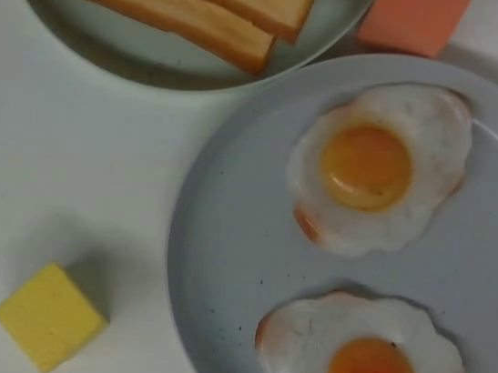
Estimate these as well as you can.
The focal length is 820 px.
* **depth to the white egg at (379, 155):** 37.3 centimetres.
* **required jaw opening for the white egg at (379, 155):** 9.0 centimetres.
